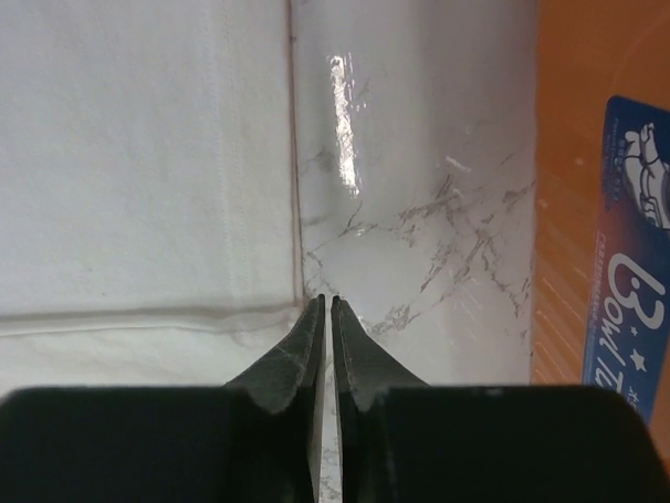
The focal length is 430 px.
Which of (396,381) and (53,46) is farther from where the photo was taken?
(53,46)

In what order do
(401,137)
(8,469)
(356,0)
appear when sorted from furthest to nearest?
(401,137)
(356,0)
(8,469)

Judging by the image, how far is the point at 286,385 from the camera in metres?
0.079

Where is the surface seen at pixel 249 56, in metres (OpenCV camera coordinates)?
(-0.027, -0.062, 0.136)

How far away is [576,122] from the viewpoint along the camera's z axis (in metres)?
0.108

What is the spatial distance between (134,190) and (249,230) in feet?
0.141

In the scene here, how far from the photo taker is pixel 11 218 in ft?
0.498

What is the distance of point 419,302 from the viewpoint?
19.6 cm

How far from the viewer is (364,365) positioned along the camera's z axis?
8.9 cm

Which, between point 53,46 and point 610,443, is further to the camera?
point 53,46

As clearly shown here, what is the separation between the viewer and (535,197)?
0.575 feet

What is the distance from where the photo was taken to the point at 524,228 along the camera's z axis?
18.3cm

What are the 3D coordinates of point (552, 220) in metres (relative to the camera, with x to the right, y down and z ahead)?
(0.069, -0.010, 0.137)

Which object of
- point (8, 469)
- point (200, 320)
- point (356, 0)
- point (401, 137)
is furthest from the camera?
point (200, 320)

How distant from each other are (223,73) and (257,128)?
2.0 centimetres

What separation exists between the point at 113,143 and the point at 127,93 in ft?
0.058

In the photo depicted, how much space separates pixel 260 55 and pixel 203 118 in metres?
0.028

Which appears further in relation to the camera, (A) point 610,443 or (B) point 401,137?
(B) point 401,137

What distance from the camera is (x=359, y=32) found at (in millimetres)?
137

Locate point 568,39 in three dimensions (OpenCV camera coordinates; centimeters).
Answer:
(5.7, -5.2, 10.4)

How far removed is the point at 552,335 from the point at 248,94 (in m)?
0.136

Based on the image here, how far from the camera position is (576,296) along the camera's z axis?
0.420ft

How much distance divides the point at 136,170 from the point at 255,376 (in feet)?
0.327
